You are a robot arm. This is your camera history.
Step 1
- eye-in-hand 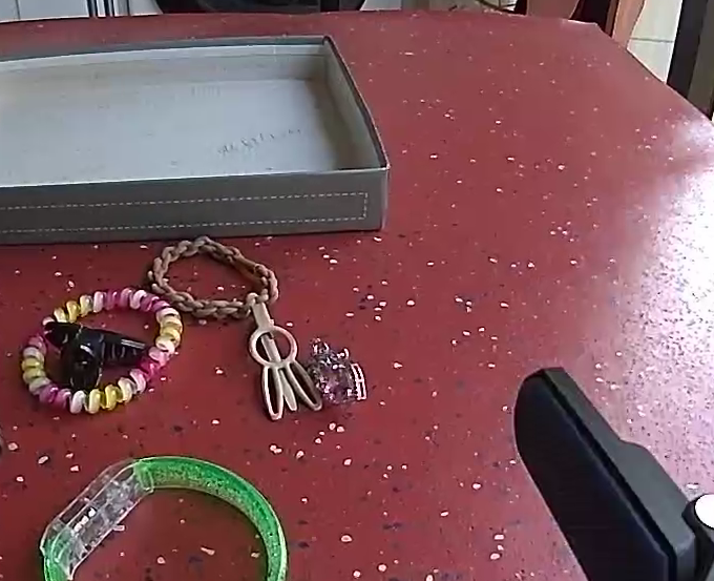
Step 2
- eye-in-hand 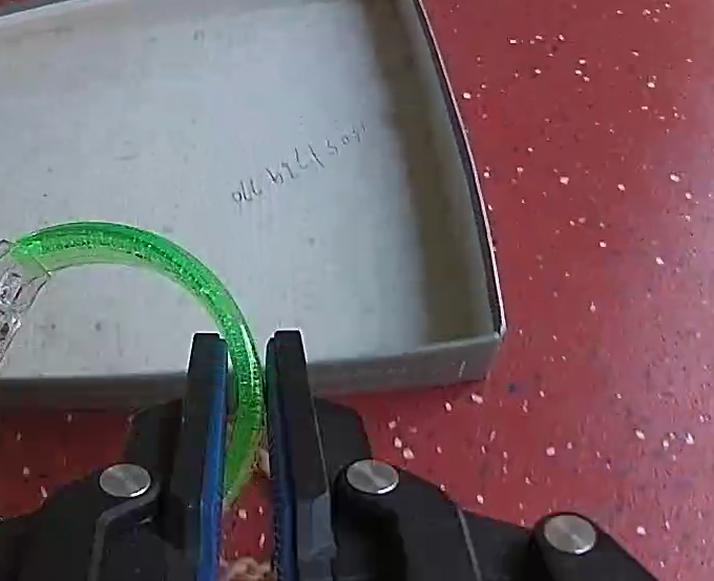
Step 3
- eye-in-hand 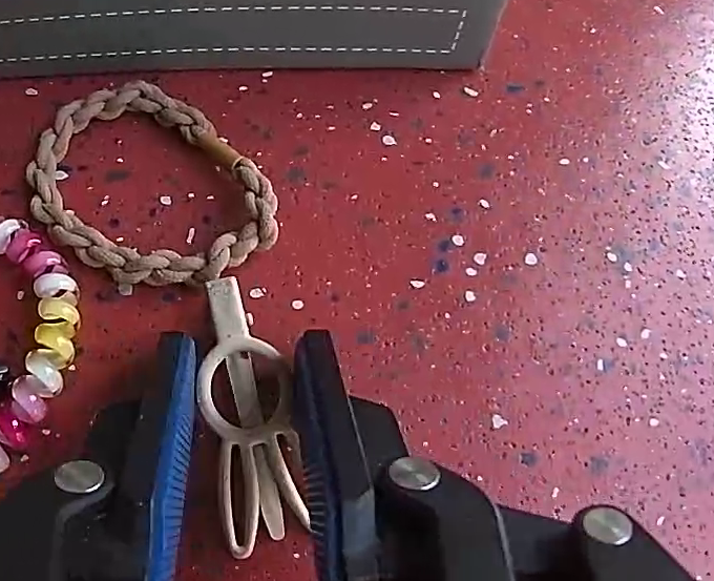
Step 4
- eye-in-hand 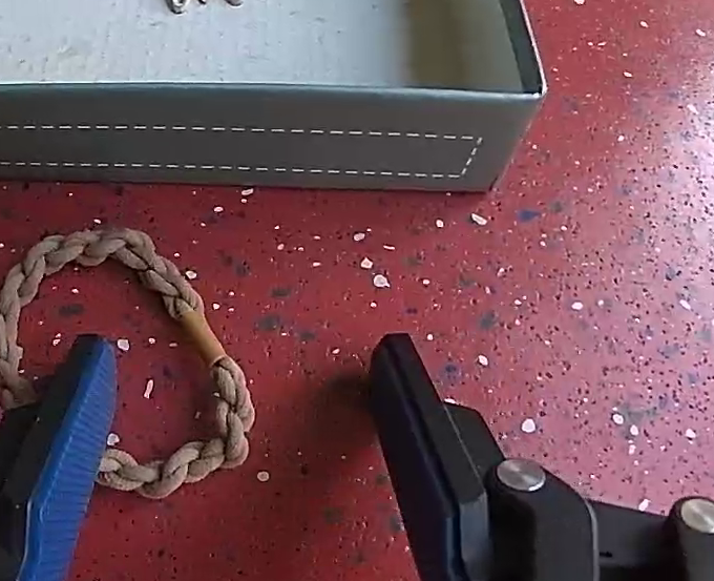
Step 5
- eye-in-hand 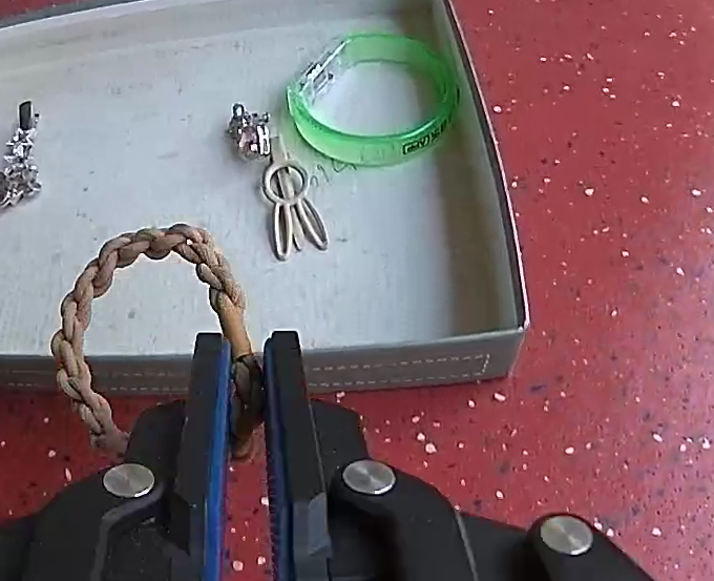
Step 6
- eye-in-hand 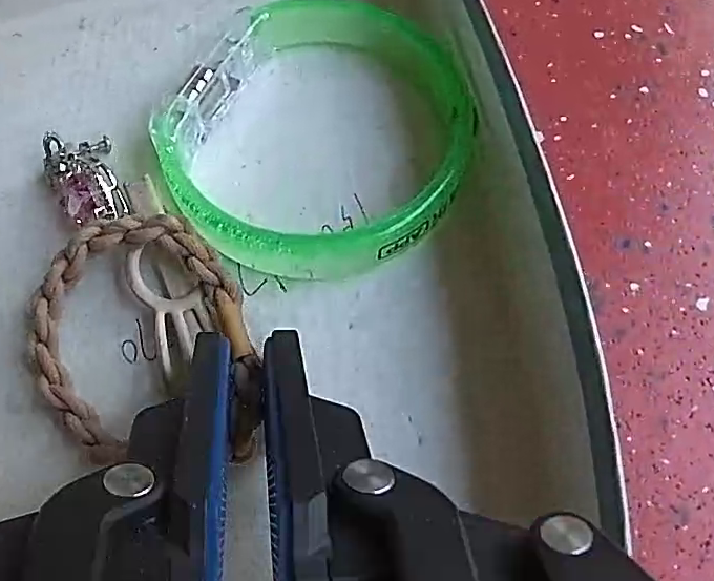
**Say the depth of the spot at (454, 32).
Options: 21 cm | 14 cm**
14 cm

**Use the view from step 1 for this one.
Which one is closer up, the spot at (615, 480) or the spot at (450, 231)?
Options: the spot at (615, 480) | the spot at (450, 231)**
the spot at (615, 480)

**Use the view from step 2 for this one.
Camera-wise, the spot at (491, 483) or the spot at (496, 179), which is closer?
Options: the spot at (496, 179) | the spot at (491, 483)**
the spot at (491, 483)

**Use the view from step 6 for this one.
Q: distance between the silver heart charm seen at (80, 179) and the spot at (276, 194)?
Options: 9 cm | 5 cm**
5 cm

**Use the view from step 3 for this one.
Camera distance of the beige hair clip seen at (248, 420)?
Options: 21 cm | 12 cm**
12 cm

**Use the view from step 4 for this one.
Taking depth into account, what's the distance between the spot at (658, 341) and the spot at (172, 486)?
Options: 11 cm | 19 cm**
11 cm

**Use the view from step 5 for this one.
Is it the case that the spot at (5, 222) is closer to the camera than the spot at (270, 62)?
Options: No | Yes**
Yes

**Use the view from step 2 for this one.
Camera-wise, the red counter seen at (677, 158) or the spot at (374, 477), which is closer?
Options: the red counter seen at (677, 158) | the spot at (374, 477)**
the spot at (374, 477)

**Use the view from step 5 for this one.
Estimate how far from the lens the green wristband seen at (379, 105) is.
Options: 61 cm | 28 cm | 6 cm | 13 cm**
28 cm

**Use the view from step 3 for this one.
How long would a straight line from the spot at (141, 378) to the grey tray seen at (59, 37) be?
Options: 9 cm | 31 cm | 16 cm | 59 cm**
9 cm

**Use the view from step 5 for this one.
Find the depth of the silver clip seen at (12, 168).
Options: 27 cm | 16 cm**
27 cm

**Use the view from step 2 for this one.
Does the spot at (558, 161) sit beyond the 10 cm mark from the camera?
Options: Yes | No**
Yes

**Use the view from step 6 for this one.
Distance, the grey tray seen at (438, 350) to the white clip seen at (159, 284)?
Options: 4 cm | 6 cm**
6 cm

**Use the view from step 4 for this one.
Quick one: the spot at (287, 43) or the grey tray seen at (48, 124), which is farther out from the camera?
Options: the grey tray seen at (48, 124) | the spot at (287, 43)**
the spot at (287, 43)

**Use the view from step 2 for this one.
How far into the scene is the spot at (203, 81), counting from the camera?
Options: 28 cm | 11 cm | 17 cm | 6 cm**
28 cm

